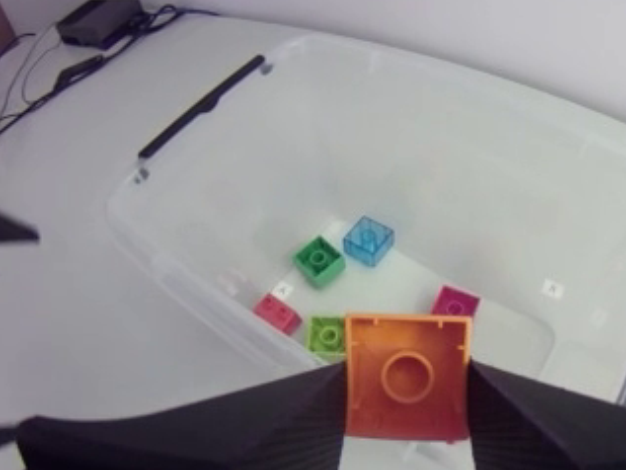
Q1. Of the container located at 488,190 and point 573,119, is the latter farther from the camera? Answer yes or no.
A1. yes

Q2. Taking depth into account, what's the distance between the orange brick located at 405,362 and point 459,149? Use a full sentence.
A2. As the crow flies, the orange brick located at 405,362 to point 459,149 is 203 mm.

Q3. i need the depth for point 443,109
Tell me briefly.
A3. The z-distance from the camera to point 443,109 is 259 mm.

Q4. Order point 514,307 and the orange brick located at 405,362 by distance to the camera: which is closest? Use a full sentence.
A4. Of the orange brick located at 405,362 and point 514,307, the one nearer the lens is the orange brick located at 405,362.

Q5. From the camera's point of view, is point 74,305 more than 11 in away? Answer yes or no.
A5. yes

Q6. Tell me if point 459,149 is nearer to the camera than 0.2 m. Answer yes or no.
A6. no

